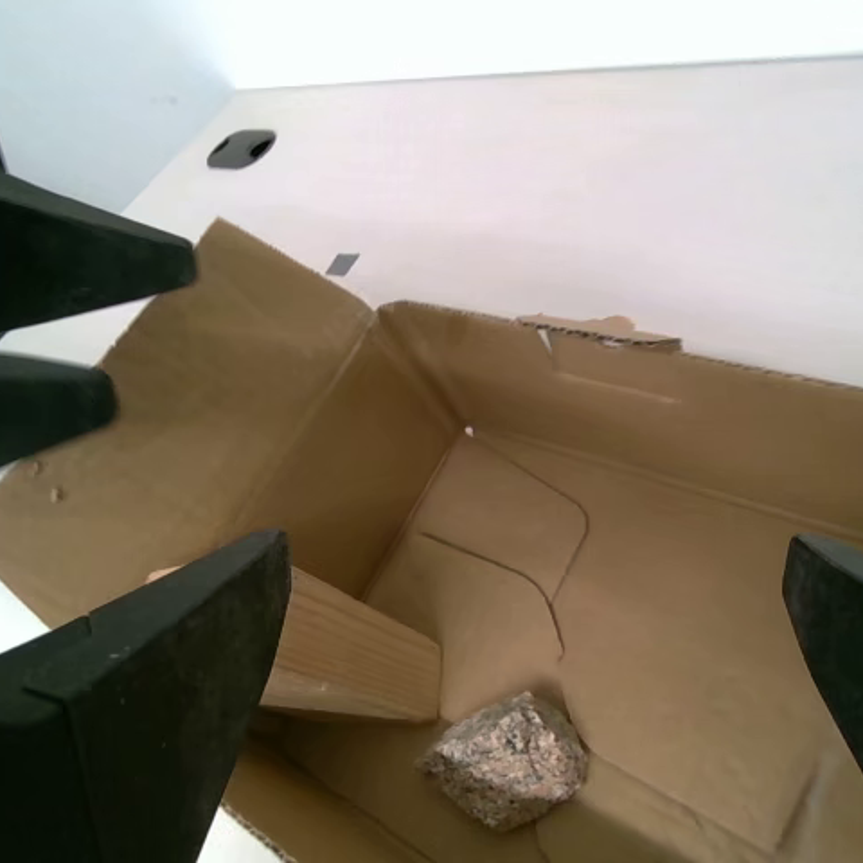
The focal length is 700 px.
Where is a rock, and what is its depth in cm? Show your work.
Pixel: (506, 761)
Opposite edges: (450, 799), (571, 725)
Size in the image = √((571 − 450)² + (799 − 725)²) = 142 px
Physical size ≈ 5.8 cm
Depth = focal length × physical size / size in the image = 700 × 5.8 / 142 = 28.6 cm
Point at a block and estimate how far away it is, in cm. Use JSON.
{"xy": [349, 664], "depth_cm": 25.8}
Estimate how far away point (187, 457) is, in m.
0.276
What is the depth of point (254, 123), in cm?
76.8
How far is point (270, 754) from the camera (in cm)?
32.0
